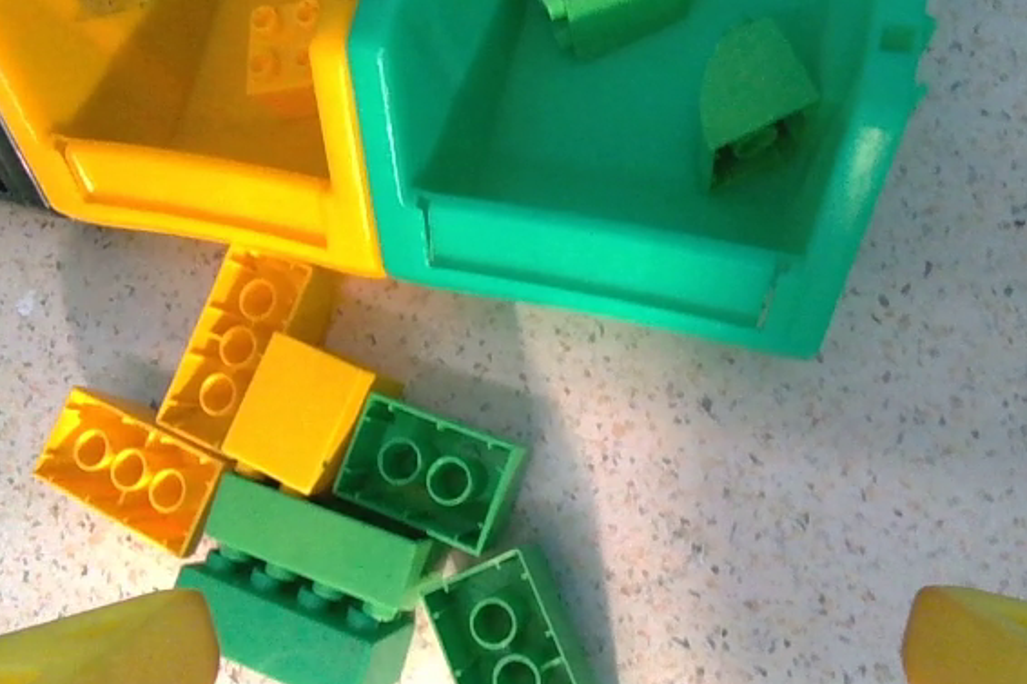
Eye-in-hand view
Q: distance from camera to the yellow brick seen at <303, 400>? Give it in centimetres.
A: around 20.3 centimetres
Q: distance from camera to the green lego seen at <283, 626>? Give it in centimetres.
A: around 19.4 centimetres
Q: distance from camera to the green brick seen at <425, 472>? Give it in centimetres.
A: around 20.5 centimetres
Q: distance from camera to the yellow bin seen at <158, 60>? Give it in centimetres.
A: around 24.6 centimetres
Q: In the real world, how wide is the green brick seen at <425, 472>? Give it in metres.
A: around 0.032 metres
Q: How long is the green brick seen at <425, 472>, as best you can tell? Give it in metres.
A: around 0.050 metres
